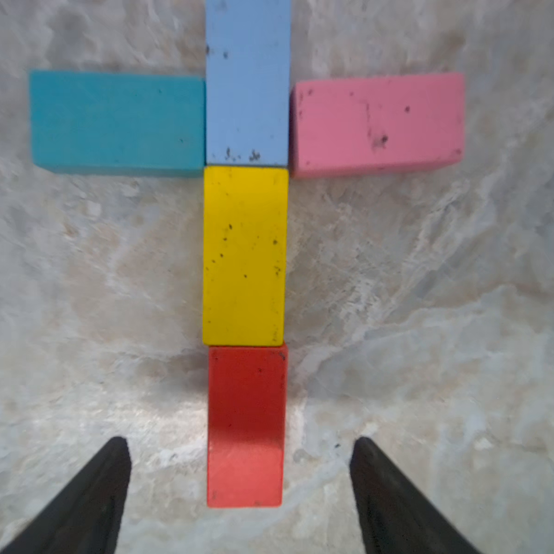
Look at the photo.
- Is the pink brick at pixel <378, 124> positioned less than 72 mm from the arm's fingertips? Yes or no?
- no
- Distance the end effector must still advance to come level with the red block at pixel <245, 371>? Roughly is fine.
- 3 cm
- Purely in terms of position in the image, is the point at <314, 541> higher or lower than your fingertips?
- lower
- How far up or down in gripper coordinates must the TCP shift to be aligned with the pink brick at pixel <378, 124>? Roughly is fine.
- up by 8 cm
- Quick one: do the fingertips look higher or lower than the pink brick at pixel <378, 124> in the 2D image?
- lower
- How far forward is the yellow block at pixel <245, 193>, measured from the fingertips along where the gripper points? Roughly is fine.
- 5 cm
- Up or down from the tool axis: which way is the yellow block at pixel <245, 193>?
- up
